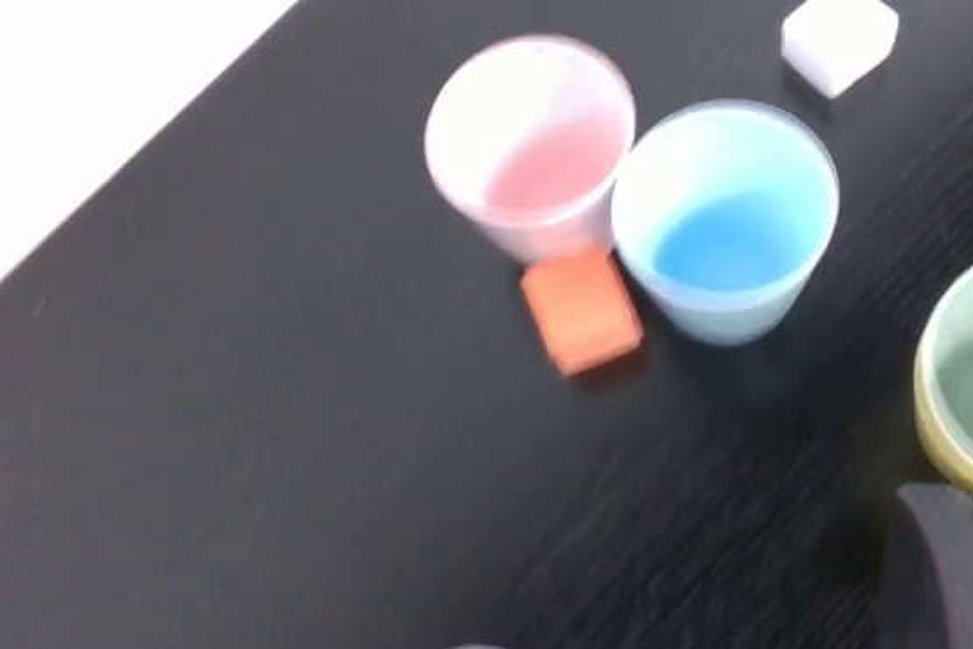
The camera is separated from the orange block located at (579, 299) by 16.9 inches.
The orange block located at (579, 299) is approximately 1.5 inches in width.
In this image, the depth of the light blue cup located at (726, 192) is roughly 17.2 inches.
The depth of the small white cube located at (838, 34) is 18.8 inches.
